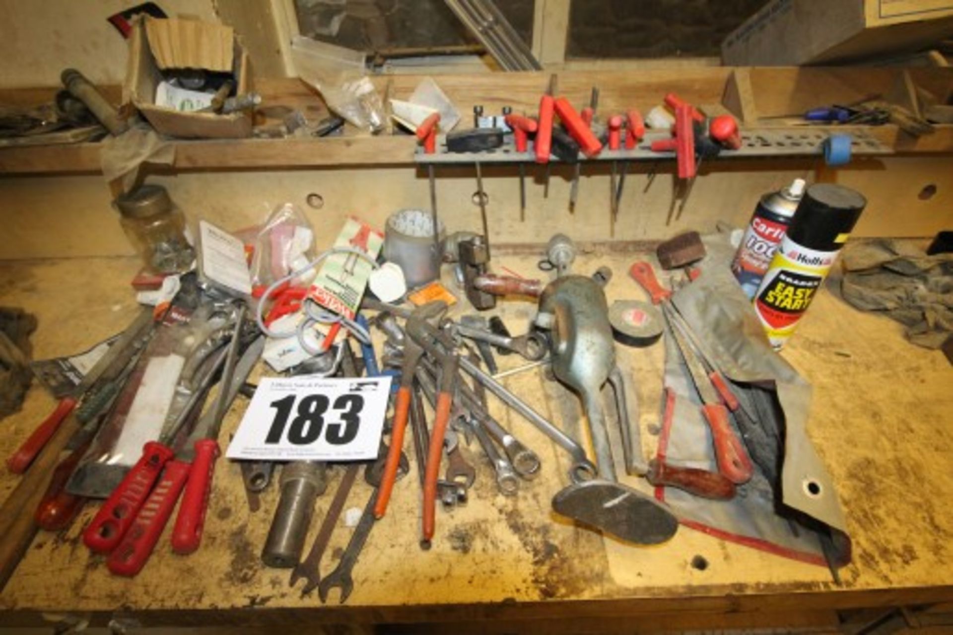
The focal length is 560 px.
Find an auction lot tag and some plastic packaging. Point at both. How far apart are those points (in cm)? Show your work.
Auction lot tag: at (313, 419), depth: about 63.8 cm
Plastic packaging: at (151, 396), depth: about 66.6 cm
Offset in the image plane: about 20.4 cm
Depth offset = 66.6 - 63.8 = 2.8 cm
Straight-line distance = sqrt(offset in the image plane^2 + depth offset^2) = sqrt(20.4^2 + 2.8^2) = 20.6 cm
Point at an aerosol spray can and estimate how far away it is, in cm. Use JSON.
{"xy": [806, 257], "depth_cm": 64.4}
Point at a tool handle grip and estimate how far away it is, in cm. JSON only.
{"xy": [435, 464], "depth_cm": 58.7}
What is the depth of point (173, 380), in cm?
68.5
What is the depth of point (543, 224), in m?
0.893
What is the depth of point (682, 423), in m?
0.648
